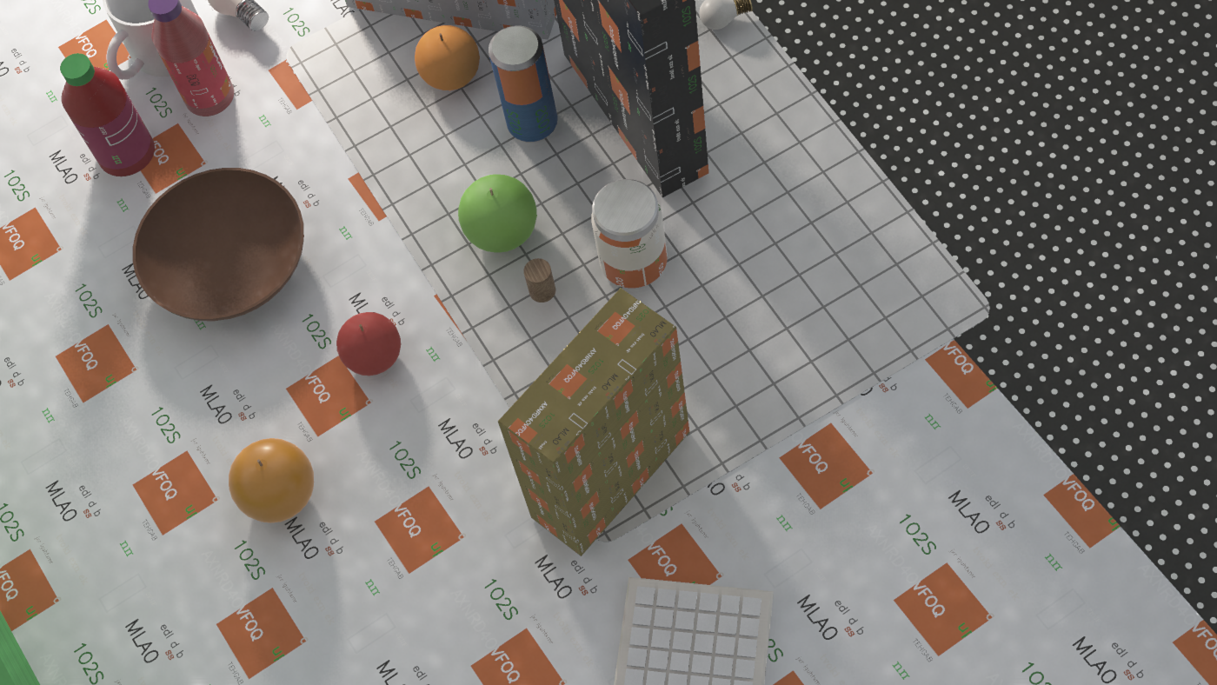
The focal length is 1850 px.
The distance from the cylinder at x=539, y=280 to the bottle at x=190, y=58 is 0.43 m.
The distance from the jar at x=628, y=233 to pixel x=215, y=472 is 0.46 m.
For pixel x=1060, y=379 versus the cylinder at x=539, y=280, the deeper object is pixel x=1060, y=379.
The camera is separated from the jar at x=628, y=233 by 1.72 m.
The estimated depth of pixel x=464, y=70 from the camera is 1.90 m.
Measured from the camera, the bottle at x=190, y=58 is 1.86 m away.
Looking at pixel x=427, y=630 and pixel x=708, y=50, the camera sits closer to pixel x=427, y=630.
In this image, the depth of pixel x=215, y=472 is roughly 1.76 m.
